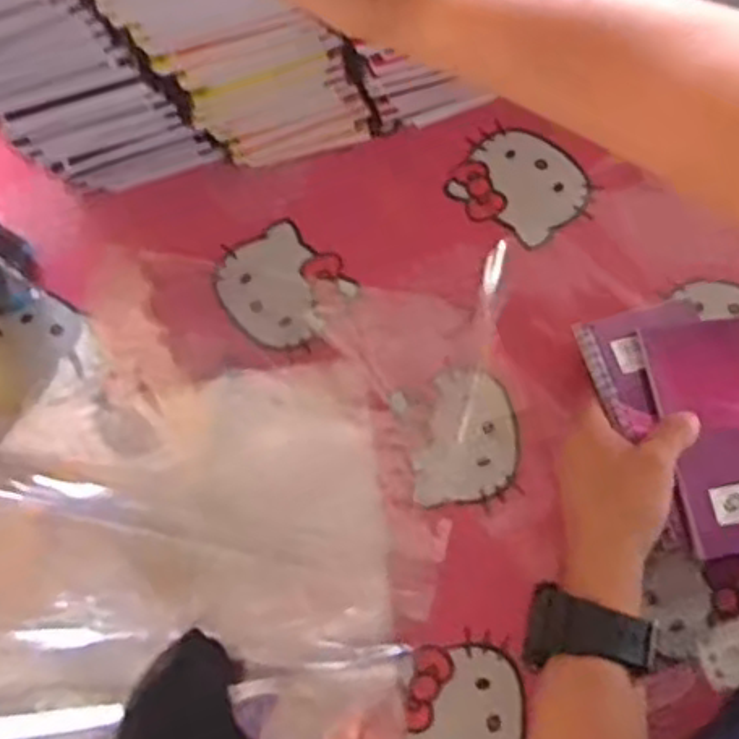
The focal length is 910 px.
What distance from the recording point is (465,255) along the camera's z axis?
566 mm

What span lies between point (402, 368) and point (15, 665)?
0.26 metres

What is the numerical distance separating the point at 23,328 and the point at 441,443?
0.874 feet

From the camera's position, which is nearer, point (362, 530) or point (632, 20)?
point (632, 20)

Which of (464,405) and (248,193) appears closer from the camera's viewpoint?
(464,405)

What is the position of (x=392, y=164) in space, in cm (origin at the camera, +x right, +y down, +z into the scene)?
(1.6, -13.5, 59.3)

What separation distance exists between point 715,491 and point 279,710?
260 millimetres

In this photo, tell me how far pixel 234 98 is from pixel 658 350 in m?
0.29

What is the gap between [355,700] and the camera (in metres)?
0.51

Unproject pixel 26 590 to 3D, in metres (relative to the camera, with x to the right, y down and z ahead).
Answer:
(-0.179, 0.116, 0.532)

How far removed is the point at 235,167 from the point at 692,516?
0.36 metres

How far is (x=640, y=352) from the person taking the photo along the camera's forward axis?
0.51m

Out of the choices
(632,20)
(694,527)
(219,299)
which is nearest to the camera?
(632,20)

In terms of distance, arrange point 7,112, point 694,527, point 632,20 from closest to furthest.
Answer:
point 632,20 → point 694,527 → point 7,112

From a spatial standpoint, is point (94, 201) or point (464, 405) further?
point (94, 201)

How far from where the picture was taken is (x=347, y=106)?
1.875ft

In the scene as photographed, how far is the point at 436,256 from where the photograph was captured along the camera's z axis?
1.869 feet

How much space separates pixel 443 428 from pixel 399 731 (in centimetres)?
16.2

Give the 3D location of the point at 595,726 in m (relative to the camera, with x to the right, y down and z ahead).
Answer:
(0.102, 0.159, 0.413)

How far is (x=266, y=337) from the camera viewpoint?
56.9cm

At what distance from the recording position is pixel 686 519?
0.48 metres

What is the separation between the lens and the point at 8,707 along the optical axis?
0.52 meters

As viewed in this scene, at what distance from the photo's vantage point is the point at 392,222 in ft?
1.91
